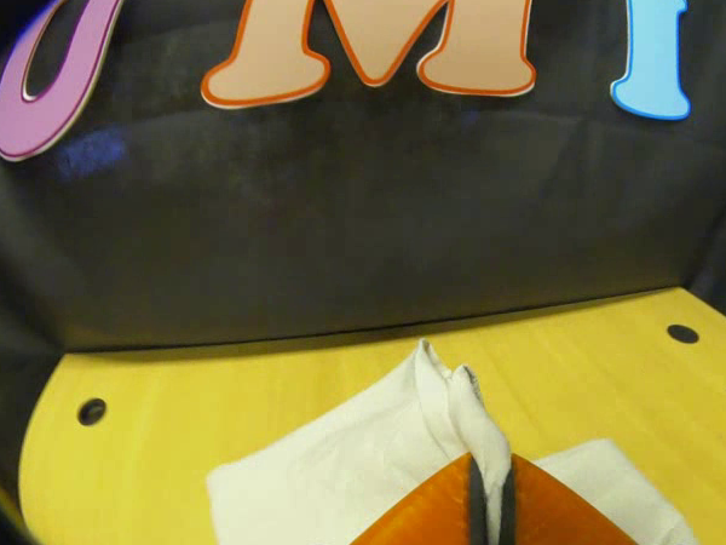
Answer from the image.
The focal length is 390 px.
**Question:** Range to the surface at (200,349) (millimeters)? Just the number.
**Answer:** 558

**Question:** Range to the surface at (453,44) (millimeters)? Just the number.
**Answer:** 318

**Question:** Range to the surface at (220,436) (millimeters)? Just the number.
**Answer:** 405

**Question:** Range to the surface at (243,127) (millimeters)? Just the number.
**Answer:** 346

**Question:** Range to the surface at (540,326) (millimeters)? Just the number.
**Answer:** 518

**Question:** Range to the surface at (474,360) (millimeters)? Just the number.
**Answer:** 470

